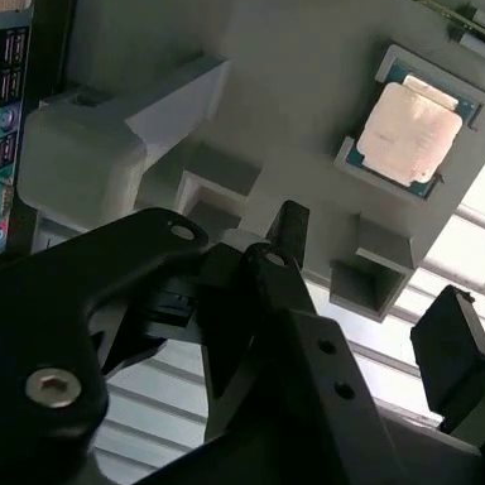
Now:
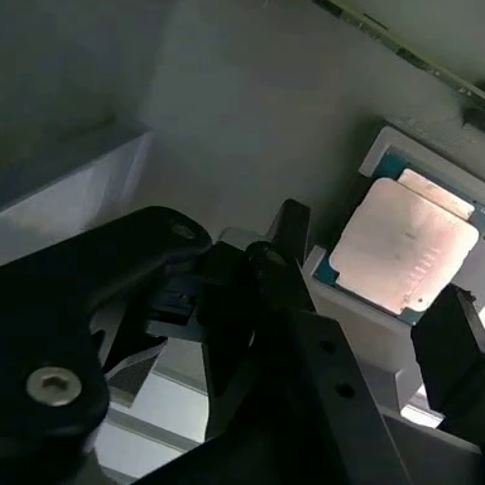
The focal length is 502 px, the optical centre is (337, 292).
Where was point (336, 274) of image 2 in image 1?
[362, 157]
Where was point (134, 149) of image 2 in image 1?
[218, 72]
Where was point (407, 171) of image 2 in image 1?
[409, 76]
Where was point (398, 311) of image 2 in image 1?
[408, 184]
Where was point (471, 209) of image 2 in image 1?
[456, 102]
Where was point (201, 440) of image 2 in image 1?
hidden
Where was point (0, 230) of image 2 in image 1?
[164, 108]
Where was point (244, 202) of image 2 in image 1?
[294, 109]
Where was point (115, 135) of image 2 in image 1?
[206, 62]
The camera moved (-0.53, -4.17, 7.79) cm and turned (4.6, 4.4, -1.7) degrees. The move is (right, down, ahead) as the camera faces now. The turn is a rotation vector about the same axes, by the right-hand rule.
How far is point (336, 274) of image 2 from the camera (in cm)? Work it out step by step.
Match in image 1: (362, 157)
Lens distortion: small
With the camera's turn undone = (362, 157) rotated by (-4.6, -4.4, 1.7) degrees = (327, 200)
Shift in y = 200 - 274 = -74 px
Pixels from centre = 200 - 292 = -92 px
Depth = (focal length · move down - pixels from centre · move ahead) / shift = (502 · (-4.17) - (-92) · 7.79) / (-74) = (-2093.34 - (-716.68)) / (-74) = -1376.66 / (-74) = 18.6 cm
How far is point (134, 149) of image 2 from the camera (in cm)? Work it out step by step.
Match in image 1: (218, 72)
Lens distortion: small
With the camera's turn undone = (218, 72) rotated by (-4.6, -4.4, 1.7) degrees = (187, 111)
Shift in x = 187 - 134 = 53 px
Pixels from centre = 187 - 337 = -150 px
Depth = (focal length · move right - pixels from centre · move ahead) / shift = (502 · (-0.53) - (-150) · 7.79) / 53 = (-266.06 - (-1168.5)) / 53 = 902.44 / 53 = 17.0 cm
